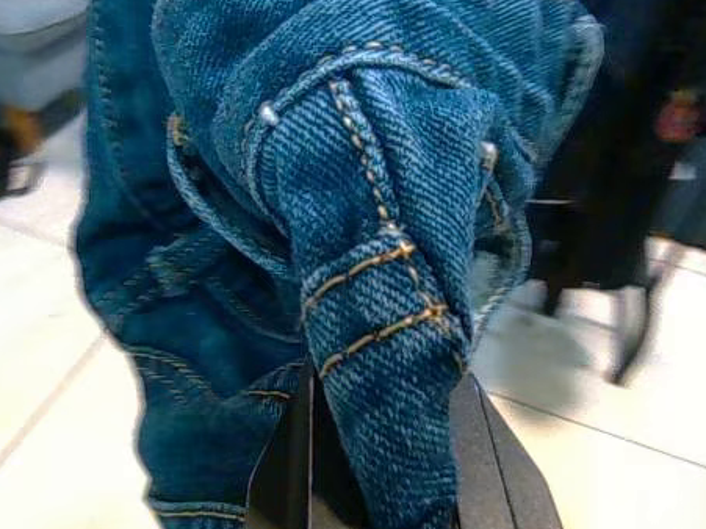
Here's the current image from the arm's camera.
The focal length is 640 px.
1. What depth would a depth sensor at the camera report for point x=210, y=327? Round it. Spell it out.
Fourteen centimetres.
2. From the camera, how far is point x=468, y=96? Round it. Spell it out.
Eight centimetres.
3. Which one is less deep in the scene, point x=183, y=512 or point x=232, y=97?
Point x=232, y=97.
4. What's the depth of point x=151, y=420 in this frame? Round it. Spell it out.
Fourteen centimetres.
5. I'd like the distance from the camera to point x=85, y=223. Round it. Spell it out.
Fifteen centimetres.
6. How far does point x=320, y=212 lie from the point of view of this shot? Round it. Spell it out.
Seven centimetres.
